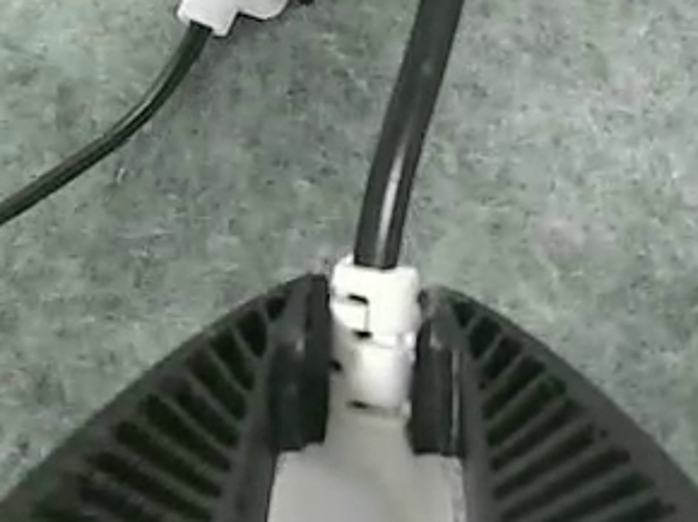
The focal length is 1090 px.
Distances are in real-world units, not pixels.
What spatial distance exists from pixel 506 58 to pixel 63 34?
0.334 ft

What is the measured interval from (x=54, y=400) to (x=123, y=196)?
4.5cm

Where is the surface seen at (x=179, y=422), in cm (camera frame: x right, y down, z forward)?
(-1.6, 1.5, 10.5)

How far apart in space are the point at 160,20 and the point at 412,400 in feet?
0.495

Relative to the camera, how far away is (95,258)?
9.40 inches

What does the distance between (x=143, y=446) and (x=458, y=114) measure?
0.498ft

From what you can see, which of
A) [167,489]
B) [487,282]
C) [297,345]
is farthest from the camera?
[487,282]

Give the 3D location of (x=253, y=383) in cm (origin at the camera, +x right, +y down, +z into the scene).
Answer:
(-1.0, 1.2, 11.5)

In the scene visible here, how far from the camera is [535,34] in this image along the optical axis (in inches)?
9.57

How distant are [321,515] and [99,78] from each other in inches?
5.56

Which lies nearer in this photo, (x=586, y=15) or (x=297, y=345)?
(x=297, y=345)

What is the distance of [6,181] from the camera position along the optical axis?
0.796 feet

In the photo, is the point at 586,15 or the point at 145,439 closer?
the point at 145,439

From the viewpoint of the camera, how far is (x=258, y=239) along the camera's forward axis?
24.0cm

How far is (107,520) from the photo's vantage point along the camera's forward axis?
0.094m

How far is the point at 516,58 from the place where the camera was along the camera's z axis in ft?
0.794

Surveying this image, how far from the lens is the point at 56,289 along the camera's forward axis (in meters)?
0.236

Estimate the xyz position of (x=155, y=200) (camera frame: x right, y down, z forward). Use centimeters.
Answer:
(-4.2, -1.3, 24.2)

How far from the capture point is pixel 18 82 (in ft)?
0.815

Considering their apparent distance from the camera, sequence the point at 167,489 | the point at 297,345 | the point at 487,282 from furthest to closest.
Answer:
the point at 487,282 → the point at 297,345 → the point at 167,489

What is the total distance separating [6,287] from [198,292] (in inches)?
1.56

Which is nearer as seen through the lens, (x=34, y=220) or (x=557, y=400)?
(x=557, y=400)

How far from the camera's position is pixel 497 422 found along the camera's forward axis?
11.0cm
